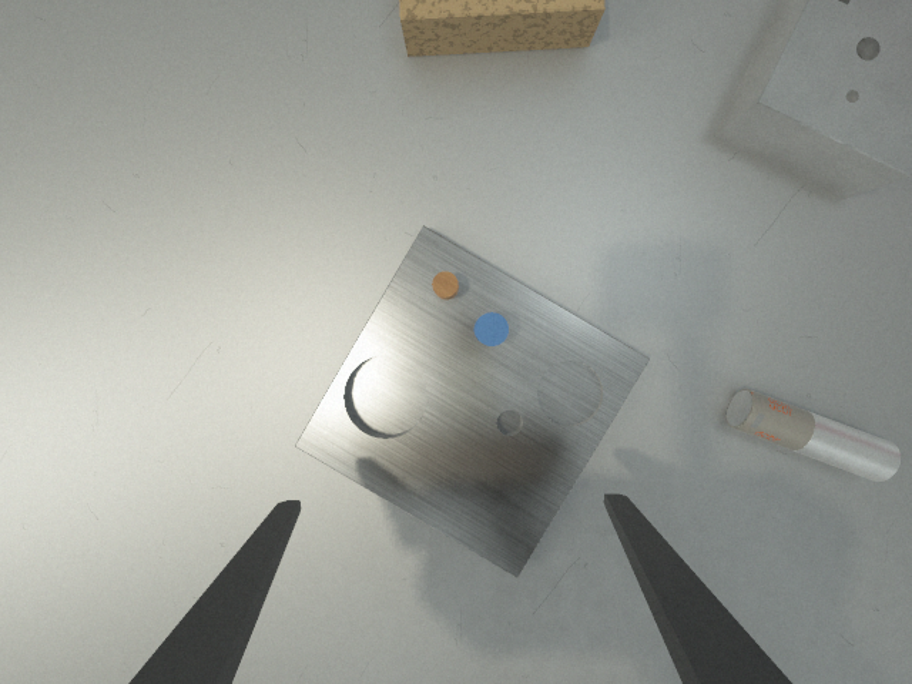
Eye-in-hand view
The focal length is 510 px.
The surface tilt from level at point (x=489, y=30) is 90°.
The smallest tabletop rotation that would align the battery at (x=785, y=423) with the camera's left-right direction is 20°.
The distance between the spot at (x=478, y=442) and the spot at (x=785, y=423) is 5 inches.
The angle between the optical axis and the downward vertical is 2°.
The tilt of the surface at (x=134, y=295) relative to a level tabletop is 0°.
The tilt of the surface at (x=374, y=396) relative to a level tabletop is 0°.
